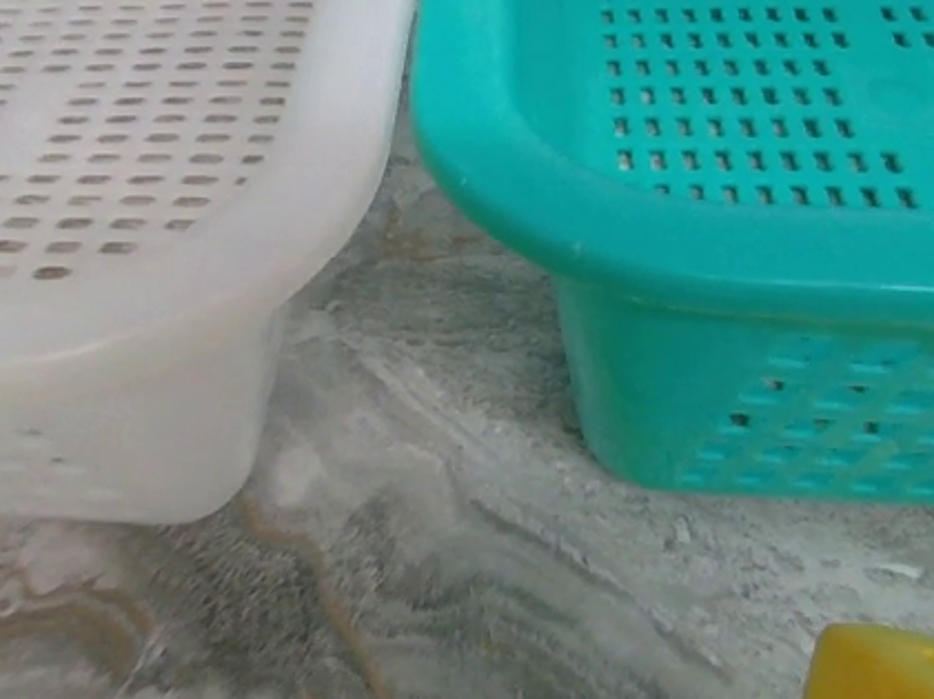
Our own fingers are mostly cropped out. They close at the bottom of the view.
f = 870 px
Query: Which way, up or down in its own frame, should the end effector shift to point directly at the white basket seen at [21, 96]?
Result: up
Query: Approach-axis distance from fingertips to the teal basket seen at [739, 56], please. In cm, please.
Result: 22.0 cm
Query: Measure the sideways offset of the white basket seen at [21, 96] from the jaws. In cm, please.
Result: left 11.8 cm
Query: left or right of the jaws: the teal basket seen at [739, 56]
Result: right
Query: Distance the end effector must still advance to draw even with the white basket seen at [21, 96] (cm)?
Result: 23.1 cm
